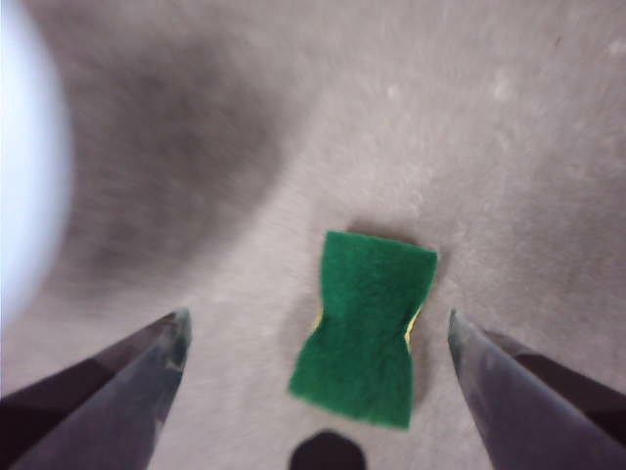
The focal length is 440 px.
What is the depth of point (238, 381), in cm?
28.3
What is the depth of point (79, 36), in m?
0.371
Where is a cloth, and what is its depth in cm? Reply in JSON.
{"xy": [367, 326], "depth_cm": 24.9}
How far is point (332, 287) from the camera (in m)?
0.263
